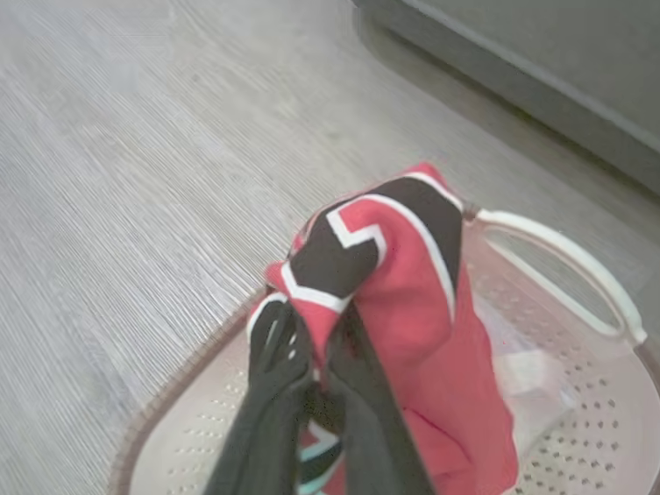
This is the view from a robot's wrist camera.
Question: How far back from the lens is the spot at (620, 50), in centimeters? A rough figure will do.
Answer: I'd estimate 29 centimeters.

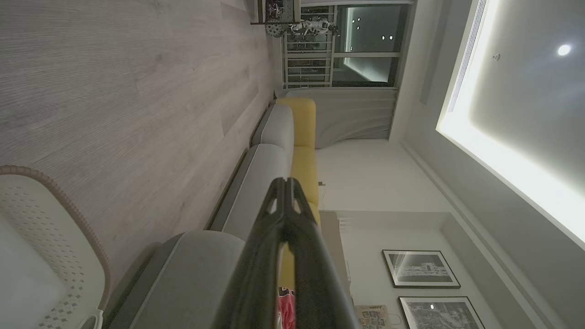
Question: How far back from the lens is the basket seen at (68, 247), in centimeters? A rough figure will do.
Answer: I'd estimate 36 centimeters.

